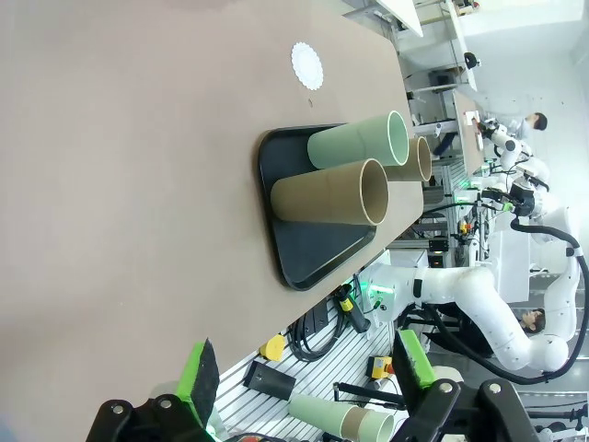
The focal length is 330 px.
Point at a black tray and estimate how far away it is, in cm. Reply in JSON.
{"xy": [309, 249], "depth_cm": 57.2}
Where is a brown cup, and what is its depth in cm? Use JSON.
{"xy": [348, 193], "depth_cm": 39.9}
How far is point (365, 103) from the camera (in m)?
0.769
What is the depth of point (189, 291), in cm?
38.8
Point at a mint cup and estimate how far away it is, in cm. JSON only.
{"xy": [379, 138], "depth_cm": 47.2}
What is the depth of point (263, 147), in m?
0.479
